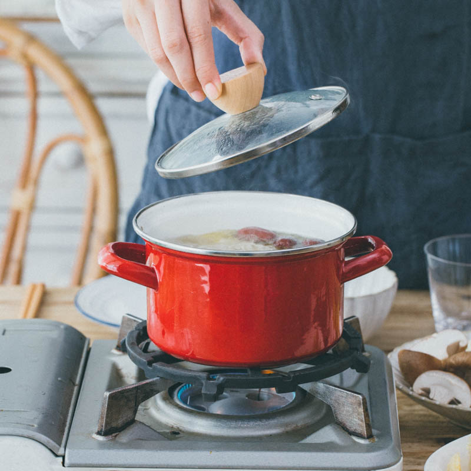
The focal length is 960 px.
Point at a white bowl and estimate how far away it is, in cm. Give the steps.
Location: (370, 299)
Edge pixels: (363, 339), (384, 266)
Apparent size = sqrt((384 - 363)^2 + (339 - 266)^2) = 76 px
True size: about 7.9 cm
Distance from the camera = focal length * true size / apparent size = 960 * 7.9 / 76 = 99.8 cm
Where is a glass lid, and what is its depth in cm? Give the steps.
Location: (252, 130)
Edge pixels: (157, 169), (348, 93)
Apparent size = sqrt((348 - 157)^2 + (169 - 93)^2) = 206 px
True size: about 17.2 cm
Distance from the camera = focal length * true size / apparent size = 960 * 17.2 / 206 = 80.2 cm
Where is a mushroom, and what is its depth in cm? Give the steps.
Location: (442, 344)
Edge pixels: (410, 348), (467, 340)
Apparent size = sqrt((467 - 410)^2 + (348 - 340)^2) = 58 px
True size: about 5.4 cm
Distance from the camera = focal length * true size / apparent size = 960 * 5.4 / 58 = 89.4 cm
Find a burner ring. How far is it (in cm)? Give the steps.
Location: (248, 376)
Edge pixels: (138, 365), (368, 365)
Apparent size = 368 - 138 = 230 px
True size: about 18.9 cm
Distance from the camera = focal length * true size / apparent size = 960 * 18.9 / 230 = 78.9 cm
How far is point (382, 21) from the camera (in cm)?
120.8
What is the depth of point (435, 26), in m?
1.213
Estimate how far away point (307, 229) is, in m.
0.904
